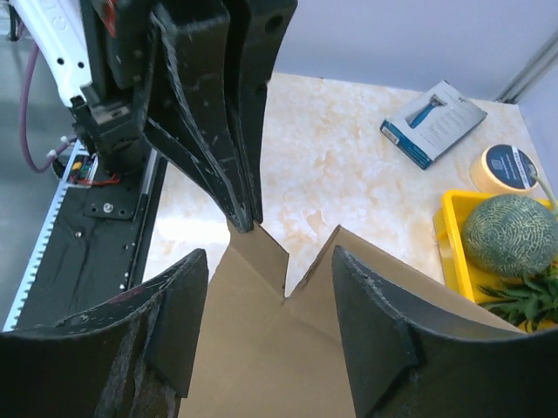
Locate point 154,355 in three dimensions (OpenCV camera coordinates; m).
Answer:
(-0.029, 0.034, 0.080)

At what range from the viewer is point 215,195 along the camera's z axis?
188 millimetres

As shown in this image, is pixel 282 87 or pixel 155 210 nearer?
pixel 155 210

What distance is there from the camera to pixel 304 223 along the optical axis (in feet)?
1.753

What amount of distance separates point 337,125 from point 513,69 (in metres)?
0.421

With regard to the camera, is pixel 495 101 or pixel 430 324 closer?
pixel 430 324

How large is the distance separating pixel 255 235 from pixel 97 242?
36.1cm

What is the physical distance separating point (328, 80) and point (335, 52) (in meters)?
0.061

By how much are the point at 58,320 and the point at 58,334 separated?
17.28 inches

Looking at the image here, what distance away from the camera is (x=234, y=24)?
0.390 feet

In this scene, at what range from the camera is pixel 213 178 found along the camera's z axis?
0.178 meters

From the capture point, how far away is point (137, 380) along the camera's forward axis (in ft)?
0.234

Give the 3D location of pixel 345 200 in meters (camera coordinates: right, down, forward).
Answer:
(0.110, -0.018, 0.564)

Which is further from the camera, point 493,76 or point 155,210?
point 493,76

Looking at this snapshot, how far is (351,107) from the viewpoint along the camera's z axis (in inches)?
26.15

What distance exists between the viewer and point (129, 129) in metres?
0.426

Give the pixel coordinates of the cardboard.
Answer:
[279,366]

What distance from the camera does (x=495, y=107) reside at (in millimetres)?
724
